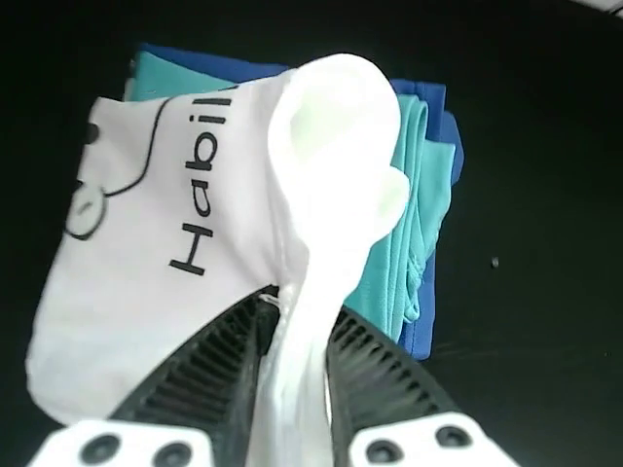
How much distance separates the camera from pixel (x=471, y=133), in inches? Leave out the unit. 14.2
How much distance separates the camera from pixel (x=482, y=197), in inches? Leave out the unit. 14.1
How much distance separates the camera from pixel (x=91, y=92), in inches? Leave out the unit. 10.8
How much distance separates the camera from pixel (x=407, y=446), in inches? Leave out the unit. 2.9
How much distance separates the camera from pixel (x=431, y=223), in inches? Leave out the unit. 8.9
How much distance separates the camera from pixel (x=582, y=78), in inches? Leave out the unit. 16.0
